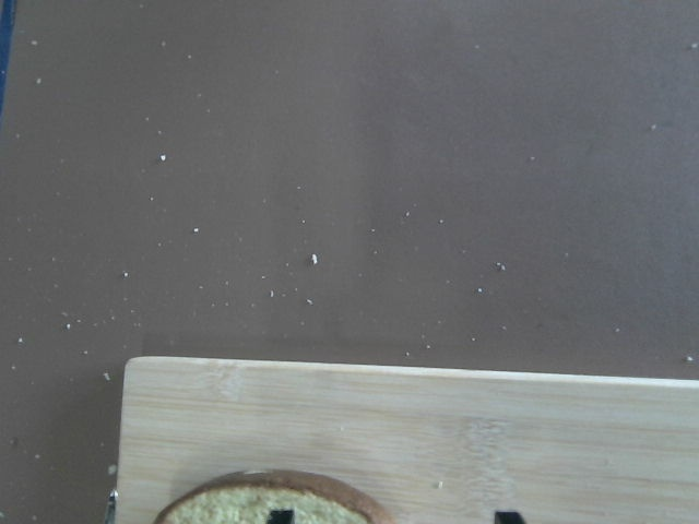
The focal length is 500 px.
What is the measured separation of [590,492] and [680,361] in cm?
6.5

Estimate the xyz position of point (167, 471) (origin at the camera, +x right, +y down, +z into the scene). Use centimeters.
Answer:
(-8.2, 9.4, 22.5)

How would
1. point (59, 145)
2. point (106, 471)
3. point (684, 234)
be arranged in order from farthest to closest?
1. point (59, 145)
2. point (106, 471)
3. point (684, 234)

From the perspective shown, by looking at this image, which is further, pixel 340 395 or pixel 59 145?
pixel 59 145

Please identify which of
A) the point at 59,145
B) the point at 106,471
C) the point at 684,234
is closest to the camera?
the point at 684,234

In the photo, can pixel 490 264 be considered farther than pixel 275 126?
No

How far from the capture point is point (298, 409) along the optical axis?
21.7cm

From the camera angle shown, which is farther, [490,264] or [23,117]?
[23,117]

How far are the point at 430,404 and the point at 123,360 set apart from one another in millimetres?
154

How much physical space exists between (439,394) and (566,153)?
4.68 inches

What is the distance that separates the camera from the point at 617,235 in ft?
0.71

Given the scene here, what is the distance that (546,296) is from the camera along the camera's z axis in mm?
218

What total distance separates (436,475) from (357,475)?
0.03 metres

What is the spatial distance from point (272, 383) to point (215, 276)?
0.06 m

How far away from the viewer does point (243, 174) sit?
0.25 m

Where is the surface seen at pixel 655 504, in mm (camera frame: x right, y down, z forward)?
(115, 92, 189)

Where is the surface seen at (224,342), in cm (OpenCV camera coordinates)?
(-6.1, 4.0, 24.4)

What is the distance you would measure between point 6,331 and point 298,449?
0.18 metres

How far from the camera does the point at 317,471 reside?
21.3 centimetres

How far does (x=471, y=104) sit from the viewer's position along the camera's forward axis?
0.23m

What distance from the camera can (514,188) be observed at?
22.6 centimetres

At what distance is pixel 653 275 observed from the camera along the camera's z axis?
0.21 meters

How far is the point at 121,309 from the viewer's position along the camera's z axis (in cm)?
25.7
